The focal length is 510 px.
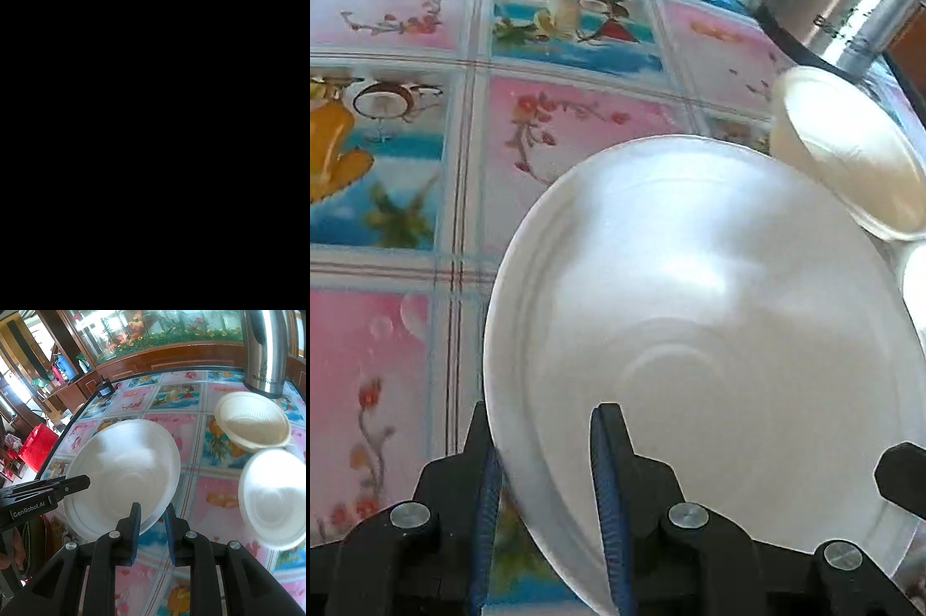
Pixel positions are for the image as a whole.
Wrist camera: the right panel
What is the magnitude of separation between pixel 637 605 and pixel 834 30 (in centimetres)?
46.9

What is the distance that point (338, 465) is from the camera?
0.165 meters

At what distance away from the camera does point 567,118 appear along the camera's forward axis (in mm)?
279

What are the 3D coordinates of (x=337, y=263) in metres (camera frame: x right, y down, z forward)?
(-0.119, -0.019, 0.196)

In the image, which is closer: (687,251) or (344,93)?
(687,251)

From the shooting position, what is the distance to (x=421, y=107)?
0.817 feet

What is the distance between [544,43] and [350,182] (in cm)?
16.7

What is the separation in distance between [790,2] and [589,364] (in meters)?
0.411

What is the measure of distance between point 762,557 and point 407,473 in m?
0.142

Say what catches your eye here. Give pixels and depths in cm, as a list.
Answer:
- large white foam plate [708,353]: 18.2 cm

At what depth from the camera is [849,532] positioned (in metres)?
0.140

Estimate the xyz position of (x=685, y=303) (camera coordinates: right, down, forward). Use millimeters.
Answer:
(24, -2, 181)

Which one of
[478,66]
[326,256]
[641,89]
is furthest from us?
[641,89]

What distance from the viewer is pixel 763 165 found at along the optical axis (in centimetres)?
16.6

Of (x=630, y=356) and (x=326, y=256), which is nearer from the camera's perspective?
(x=630, y=356)

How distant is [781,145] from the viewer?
29.5 cm

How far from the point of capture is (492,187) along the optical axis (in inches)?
9.50

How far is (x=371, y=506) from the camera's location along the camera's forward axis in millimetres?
163
